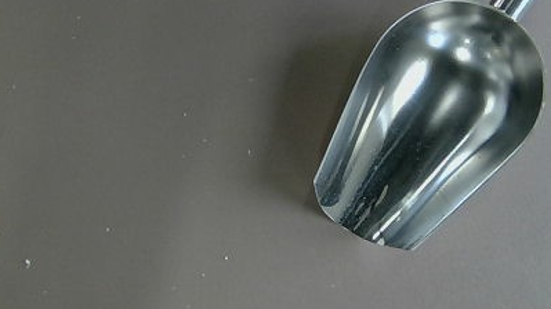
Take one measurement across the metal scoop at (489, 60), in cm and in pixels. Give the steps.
Physical size ≈ 8.1 cm
Endpoints: (432, 3), (539, 109)
Size in the image = √((539 - 432)² + (109 - 3)²) = 151 px
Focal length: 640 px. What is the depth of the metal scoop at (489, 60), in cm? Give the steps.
Distance = focal length × physical size / size in the image = 640 × 8.1 / 151 = 34.3 cm
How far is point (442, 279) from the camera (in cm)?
37.9
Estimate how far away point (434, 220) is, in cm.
35.7
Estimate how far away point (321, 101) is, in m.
0.377
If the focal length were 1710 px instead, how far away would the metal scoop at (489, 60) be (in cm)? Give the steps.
Distance = focal length × physical size / size in the image = 1710 × 8.1 / 151 = 91.7 cm
